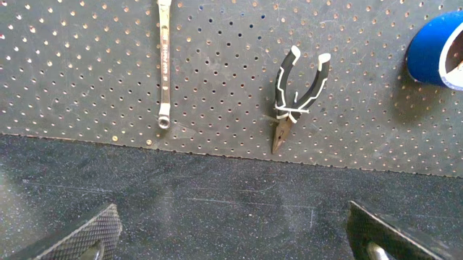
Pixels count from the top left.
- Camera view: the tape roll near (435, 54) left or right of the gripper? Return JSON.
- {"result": "right"}
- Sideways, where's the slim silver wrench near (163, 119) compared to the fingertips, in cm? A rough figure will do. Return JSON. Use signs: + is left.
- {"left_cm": 10}
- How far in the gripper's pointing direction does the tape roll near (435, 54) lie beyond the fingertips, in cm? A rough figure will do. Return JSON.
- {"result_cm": 23}
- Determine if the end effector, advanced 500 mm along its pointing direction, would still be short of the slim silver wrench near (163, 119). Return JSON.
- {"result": false}
